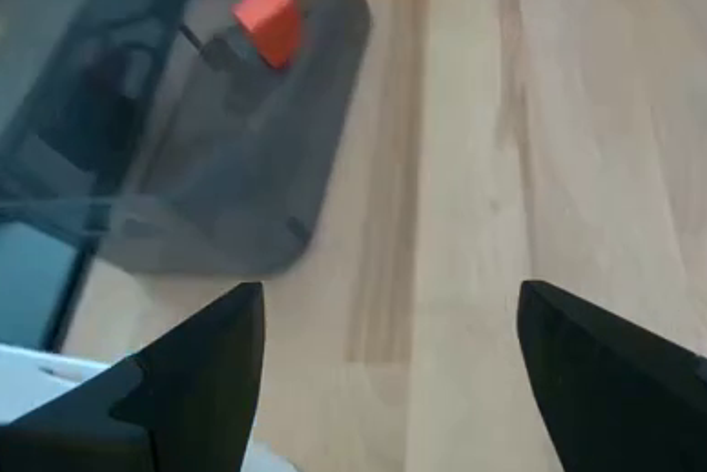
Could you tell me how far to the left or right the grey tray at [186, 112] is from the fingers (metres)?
Left: 0.098 metres
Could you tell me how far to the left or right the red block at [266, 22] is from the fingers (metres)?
Left: 0.045 metres
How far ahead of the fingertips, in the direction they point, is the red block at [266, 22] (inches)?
9.2 inches
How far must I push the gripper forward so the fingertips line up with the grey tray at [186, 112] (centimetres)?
26.0 centimetres
